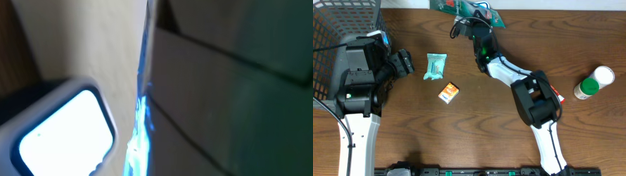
(1) Estimate depth: the spot at pixel (123, 60).
1) 24.4 cm
2) 68.3 cm
3) 14.6 cm
4) 40.8 cm
Solution: 1
(2) The spot at pixel (138, 3) closer than the white scanner seen at (65, 145)?
1) Yes
2) No
Solution: 2
(3) is the spot at pixel (100, 125) more distant from the lens than the spot at pixel (8, 136)
1) Yes
2) No
Solution: 1
(4) between the spot at pixel (27, 6) and the spot at pixel (98, 137) which is further from camera
1) the spot at pixel (98, 137)
2) the spot at pixel (27, 6)
Solution: 2
